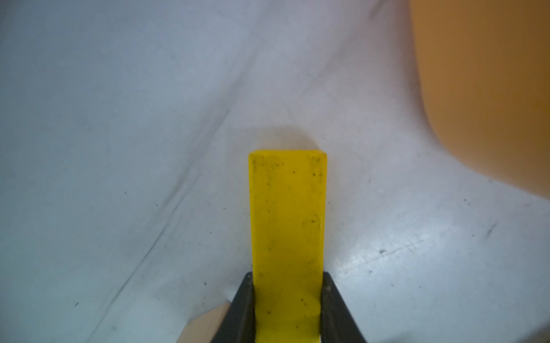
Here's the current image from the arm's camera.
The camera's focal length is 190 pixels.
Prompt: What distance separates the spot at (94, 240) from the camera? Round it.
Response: about 4 inches

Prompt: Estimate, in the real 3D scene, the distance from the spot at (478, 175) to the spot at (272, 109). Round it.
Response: about 4 inches

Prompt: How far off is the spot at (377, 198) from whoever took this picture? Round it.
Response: about 3 inches

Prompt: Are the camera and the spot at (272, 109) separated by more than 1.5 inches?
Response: yep

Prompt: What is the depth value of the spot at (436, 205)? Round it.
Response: about 3 inches

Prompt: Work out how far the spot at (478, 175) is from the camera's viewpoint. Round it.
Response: about 3 inches

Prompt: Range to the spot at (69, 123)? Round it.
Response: about 3 inches

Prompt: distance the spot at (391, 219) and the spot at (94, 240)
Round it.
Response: about 6 inches

